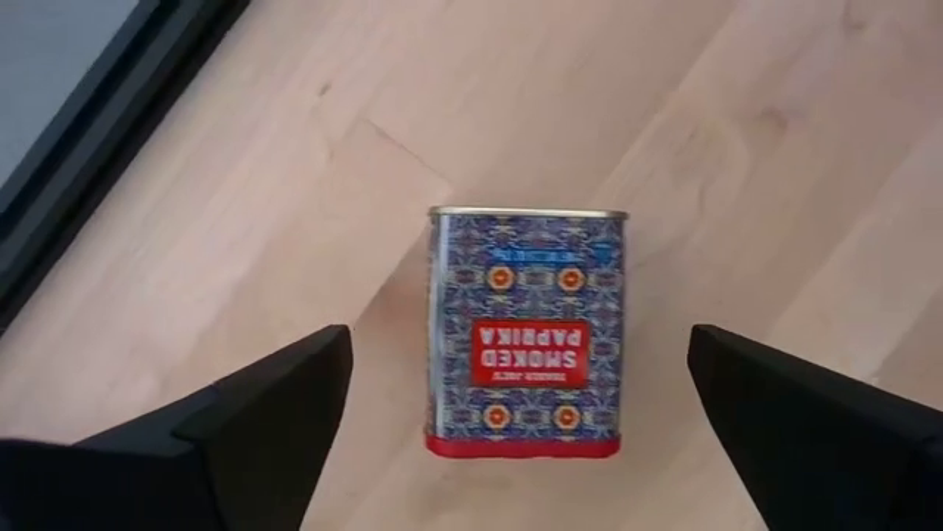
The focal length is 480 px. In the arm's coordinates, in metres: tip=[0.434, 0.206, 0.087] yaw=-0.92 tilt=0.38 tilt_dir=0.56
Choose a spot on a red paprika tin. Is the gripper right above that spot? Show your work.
Red paprika tin: at (525, 264)
Going straight down, the gripper lands at: (503, 335)
Gap right in the image: about 0.007 m
Gap up in the image: about 0.022 m
Image right, in the arm's axes = (cos(yaw), sin(yaw)) = (cos(-0.92), sin(-0.92)) = (0.606, -0.796)
Image up, in the arm's axes = (-sin(yaw), cos(yaw)) = (0.796, 0.606)
Move = gap right * image right + gap up * image up = 0.007 * (0.606, -0.796) + 0.022 * (0.796, 0.606) = (0.022, 0.008) m
Goal = tip + move = (0.434, 0.206) + (0.022, 0.008) = (0.456, 0.214) m
Distance to move = sqrt(0.022^2 + 0.008^2) = 0.023 m
Lined up (within 0.02 m)? 0.023 >= 0.02, so no
